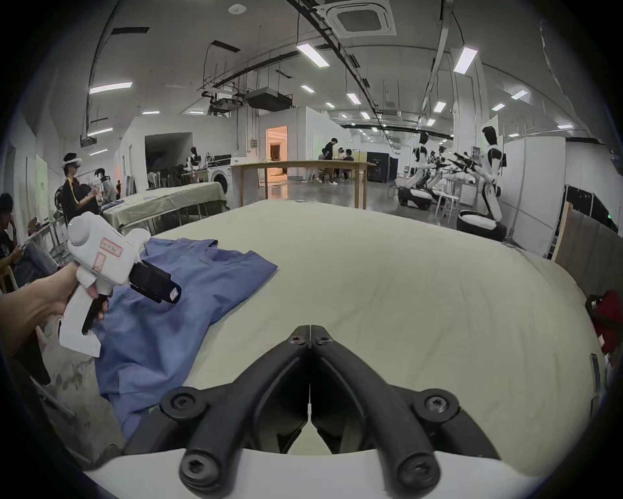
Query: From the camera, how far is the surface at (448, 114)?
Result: Approximately 181.4 inches.
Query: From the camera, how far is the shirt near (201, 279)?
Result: Approximately 13.3 inches.
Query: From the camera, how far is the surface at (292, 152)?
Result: Approximately 259.0 inches.
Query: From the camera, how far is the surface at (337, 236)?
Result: Approximately 24.5 inches.
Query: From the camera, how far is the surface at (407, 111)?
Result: Approximately 227.9 inches.
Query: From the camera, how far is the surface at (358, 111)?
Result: Approximately 253.9 inches.
